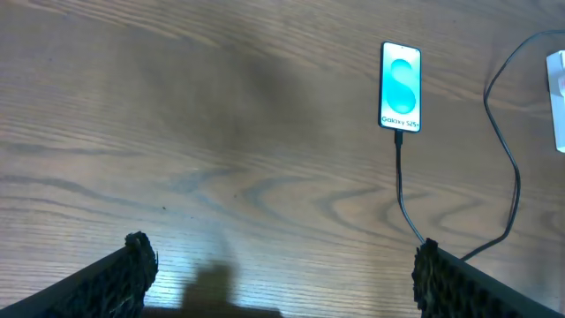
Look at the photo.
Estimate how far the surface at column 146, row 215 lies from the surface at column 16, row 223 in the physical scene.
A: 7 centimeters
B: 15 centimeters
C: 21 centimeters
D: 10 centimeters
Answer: B
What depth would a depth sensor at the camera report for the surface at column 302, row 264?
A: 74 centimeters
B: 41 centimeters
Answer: B
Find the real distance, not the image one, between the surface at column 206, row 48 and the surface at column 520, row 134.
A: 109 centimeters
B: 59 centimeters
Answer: B
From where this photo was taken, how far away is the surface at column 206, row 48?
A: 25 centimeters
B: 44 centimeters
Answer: B
